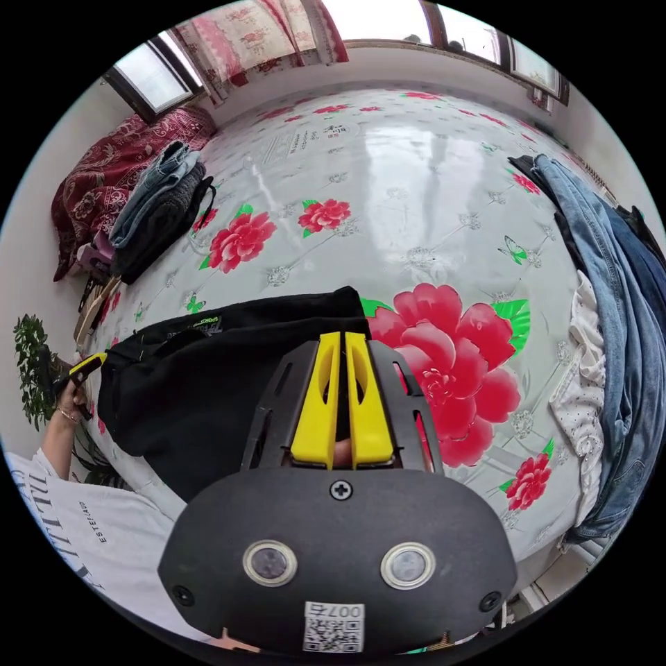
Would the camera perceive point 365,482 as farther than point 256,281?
No

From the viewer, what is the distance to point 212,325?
24.0cm

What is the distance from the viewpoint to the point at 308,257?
244mm

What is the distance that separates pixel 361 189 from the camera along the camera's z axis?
26.0 centimetres

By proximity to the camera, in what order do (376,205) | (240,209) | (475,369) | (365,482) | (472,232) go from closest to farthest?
(365,482) → (475,369) → (472,232) → (376,205) → (240,209)

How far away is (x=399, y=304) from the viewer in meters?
0.202

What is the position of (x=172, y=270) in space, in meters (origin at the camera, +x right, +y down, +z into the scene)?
(-0.358, -0.153, 0.324)

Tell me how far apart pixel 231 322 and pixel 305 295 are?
0.108 m

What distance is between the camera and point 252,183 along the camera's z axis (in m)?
0.338

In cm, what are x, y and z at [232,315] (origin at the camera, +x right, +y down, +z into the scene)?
(-13.6, -3.3, 23.9)

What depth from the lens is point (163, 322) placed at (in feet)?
0.885

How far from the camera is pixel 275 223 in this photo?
0.277 metres

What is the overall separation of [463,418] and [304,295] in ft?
0.721

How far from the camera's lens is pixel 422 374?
0.591 feet

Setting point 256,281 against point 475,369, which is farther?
point 256,281

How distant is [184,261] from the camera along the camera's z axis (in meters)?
0.318

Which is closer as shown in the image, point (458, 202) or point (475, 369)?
point (475, 369)

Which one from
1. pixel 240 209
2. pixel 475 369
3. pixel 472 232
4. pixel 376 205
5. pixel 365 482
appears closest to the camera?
pixel 365 482

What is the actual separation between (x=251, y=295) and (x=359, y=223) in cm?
18.0

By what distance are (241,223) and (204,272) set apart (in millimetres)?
115

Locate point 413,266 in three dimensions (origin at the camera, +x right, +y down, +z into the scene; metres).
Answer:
(0.093, -0.087, 0.210)

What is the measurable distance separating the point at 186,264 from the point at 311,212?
276mm

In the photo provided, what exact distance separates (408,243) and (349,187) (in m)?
0.157
